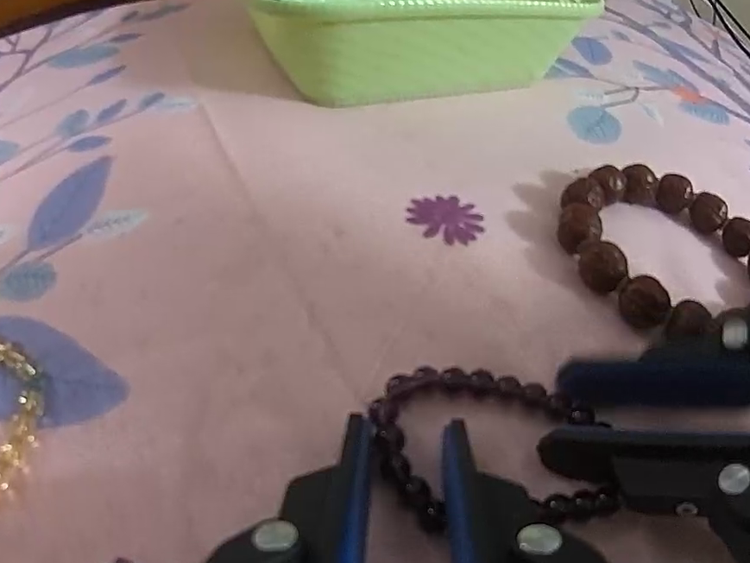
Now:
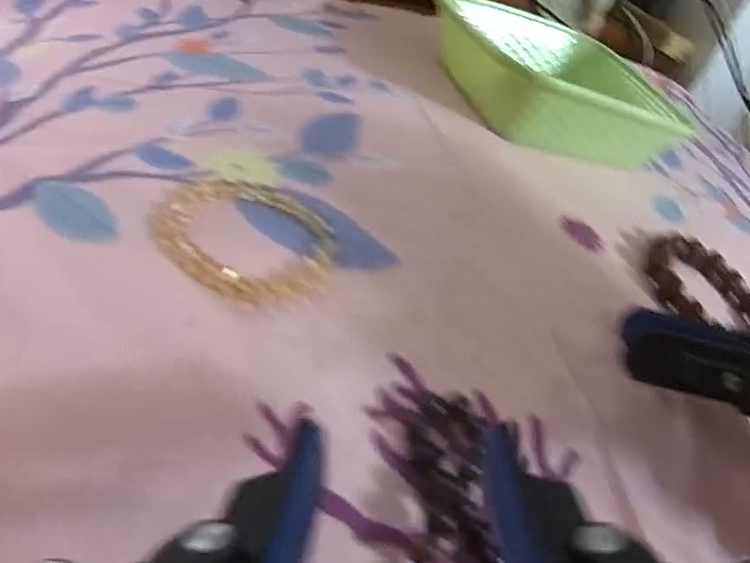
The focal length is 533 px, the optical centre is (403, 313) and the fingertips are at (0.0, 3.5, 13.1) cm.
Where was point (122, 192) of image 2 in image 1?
out of view
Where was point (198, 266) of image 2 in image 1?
out of view
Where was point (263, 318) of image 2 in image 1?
out of view
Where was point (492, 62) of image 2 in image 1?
[267, 16]
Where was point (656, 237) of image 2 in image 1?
[574, 181]
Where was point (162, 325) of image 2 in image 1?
out of view
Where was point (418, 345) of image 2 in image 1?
[148, 538]
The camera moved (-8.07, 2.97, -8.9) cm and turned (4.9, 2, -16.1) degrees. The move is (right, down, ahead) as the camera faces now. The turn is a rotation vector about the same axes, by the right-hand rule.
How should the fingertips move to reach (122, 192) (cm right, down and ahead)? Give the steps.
In image 1: out of view, so can't triangulate
Estimated depth ≈ 18.8 cm
Right of the camera ≈ -11.3 cm
Down from the camera ≈ -4.8 cm
Offset = (right, down, depth) - fingertips = (-11.3, -4.8, 18.8) - (0.0, 3.5, 13.1) = (-11.3, -8.3, 5.7) cm
Would closing now pinch that exact spot? no
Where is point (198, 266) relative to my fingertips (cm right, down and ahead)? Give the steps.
In image 1: out of view, so can't triangulate
Estimated depth ≈ 17.8 cm
Right of the camera ≈ -7.2 cm
Down from the camera ≈ -1.7 cm
Offset = (right, down, depth) - fingertips = (-7.2, -1.7, 17.8) - (0.0, 3.5, 13.1) = (-7.2, -5.2, 4.7) cm
Would closing now pinch that exact spot? no
